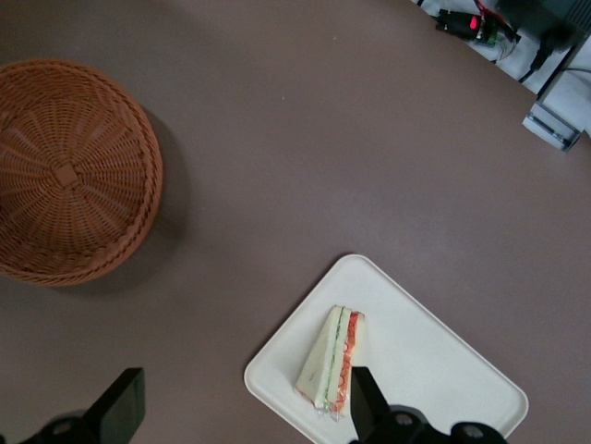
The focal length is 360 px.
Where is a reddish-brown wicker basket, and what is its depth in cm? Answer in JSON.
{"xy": [80, 161], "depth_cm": 49.3}
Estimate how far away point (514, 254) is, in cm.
53.0
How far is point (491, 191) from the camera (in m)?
0.53
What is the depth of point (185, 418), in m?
0.54
